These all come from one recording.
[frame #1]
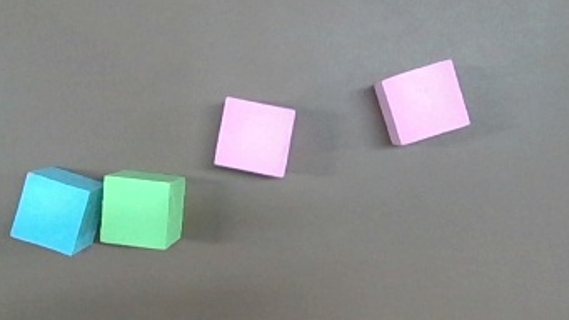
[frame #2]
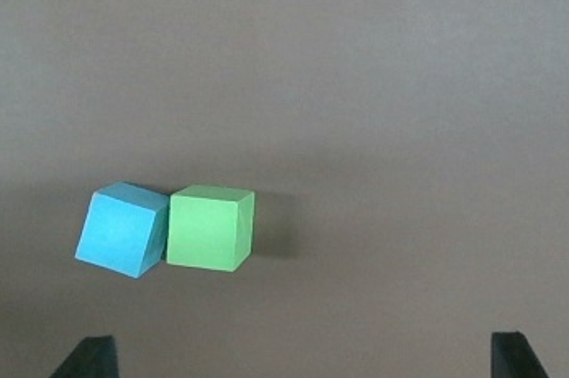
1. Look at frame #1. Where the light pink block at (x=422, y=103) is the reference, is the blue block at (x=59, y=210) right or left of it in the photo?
left
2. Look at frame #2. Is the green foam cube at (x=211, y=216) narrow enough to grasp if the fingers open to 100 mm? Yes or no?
yes
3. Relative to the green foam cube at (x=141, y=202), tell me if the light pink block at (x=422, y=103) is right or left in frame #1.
right
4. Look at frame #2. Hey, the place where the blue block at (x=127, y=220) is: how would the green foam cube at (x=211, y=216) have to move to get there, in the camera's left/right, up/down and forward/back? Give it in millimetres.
73 left, 4 down and 7 forward
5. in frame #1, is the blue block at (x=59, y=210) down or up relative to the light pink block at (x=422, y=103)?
down
